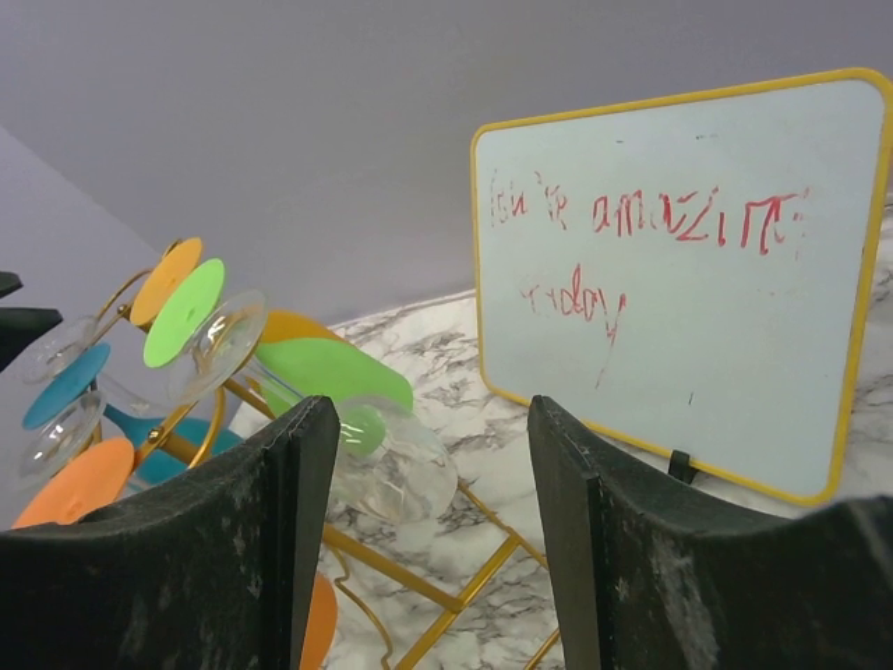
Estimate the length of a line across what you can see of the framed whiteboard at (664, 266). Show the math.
Real size ~ 27.7 cm
Edge pixels: (639, 445), (689, 96)
Apparent size = sqrt((689 - 639)**2 + (445 - 96)**2) = 353 px
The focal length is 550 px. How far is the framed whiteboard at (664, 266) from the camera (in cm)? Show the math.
Distance from the camera = focal length * real size / apparent size = 550 * 27.7 / 353 = 43.2 cm
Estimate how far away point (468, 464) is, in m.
0.592
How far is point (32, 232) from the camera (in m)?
0.763
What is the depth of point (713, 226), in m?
0.383
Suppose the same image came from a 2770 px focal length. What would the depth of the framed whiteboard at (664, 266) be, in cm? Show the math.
Distance from the camera = focal length * real size / apparent size = 2770 * 27.7 / 353 = 217.4 cm
